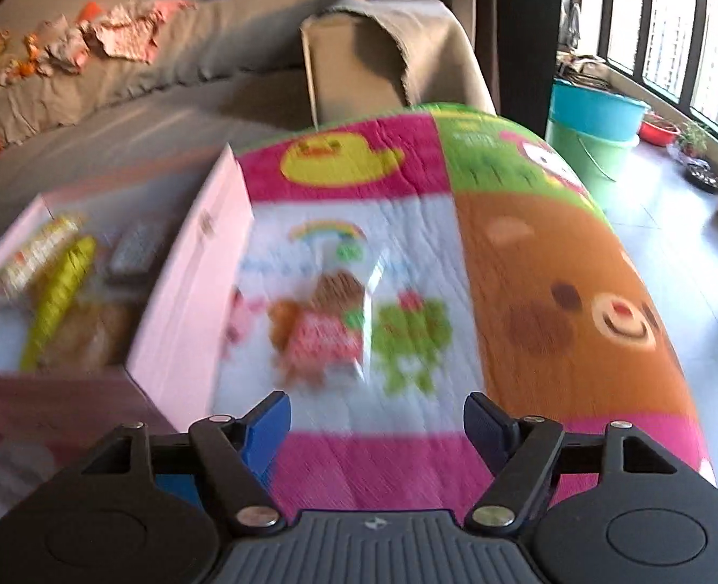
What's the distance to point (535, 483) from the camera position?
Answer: 0.062m
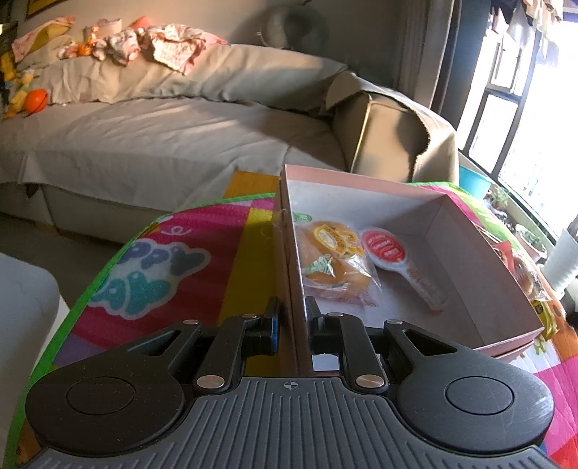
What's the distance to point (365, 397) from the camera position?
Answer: 0.052m
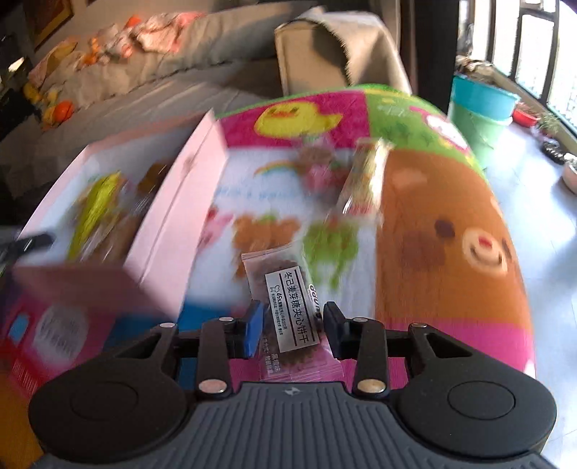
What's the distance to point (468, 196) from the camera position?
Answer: 0.219m
